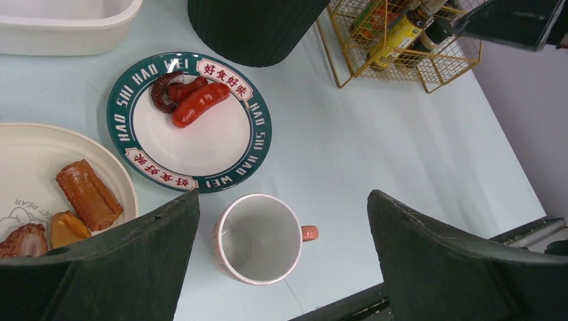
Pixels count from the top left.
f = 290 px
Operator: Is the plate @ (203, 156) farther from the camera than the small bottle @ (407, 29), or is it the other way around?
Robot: That's the small bottle.
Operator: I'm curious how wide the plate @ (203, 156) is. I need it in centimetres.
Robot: Roughly 20.0 centimetres.
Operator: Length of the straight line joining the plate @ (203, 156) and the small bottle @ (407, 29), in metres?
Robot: Around 0.369 metres, point to point.
